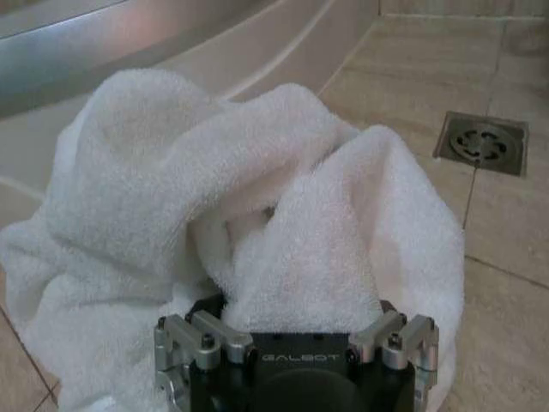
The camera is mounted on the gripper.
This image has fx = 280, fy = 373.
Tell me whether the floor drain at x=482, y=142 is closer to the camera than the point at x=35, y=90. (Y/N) N
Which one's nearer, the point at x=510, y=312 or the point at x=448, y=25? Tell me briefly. The point at x=510, y=312 is the nearer one.
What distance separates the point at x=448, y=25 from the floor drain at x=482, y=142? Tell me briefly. The distance is about 33.8 centimetres.
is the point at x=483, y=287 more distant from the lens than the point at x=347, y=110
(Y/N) N
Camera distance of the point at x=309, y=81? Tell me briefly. 51.6 centimetres or so.
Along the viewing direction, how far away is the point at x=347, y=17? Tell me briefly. 58.6 centimetres.
